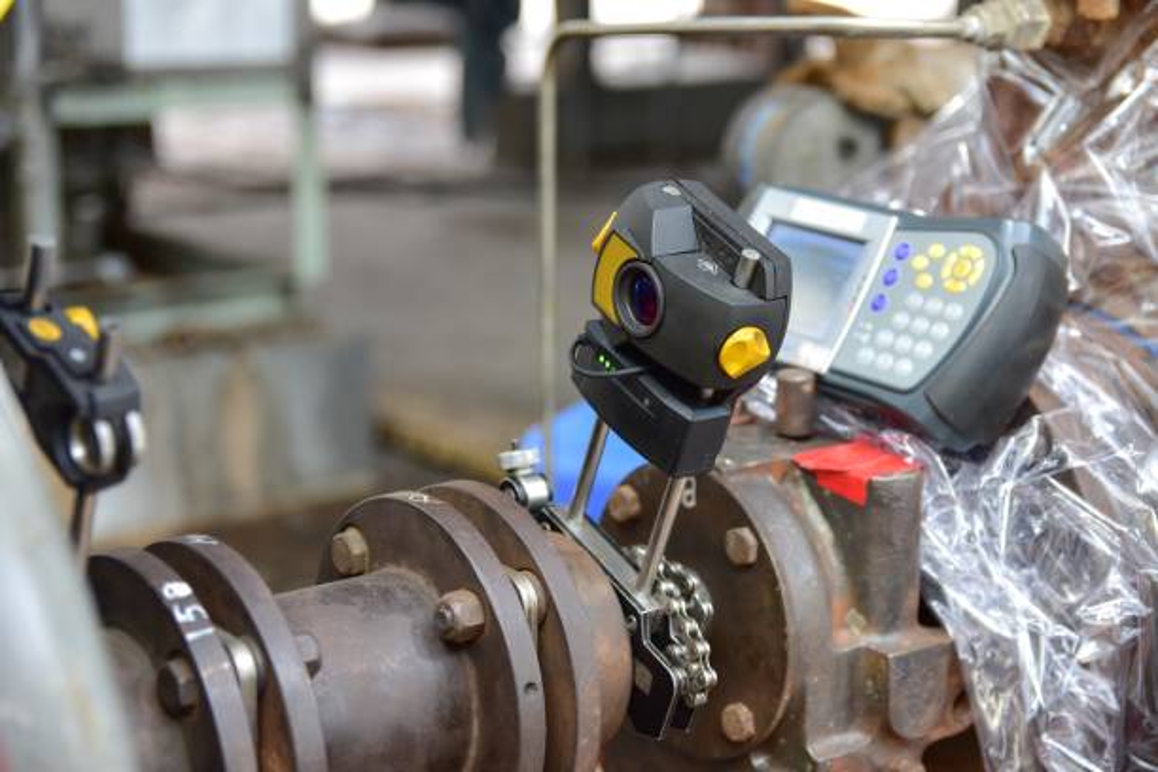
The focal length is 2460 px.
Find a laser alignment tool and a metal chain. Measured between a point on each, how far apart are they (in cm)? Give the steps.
Laser alignment tool: pixel (666, 407), depth ≈ 123.2 cm
Metal chain: pixel (685, 627), depth ≈ 132.2 cm
Offset in the image plane ≈ 12.0 cm
Depth offset = 132.2 - 123.2 = 9.0 cm
Distance = sqrt(offset in the image plane^2 + depth offset^2) = sqrt(12.0^2 + 9.0^2) = 15.0 cm
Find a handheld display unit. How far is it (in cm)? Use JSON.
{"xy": [916, 307], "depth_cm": 142.9}
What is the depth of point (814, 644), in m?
1.33
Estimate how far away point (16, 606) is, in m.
0.90
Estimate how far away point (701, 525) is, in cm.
136.5
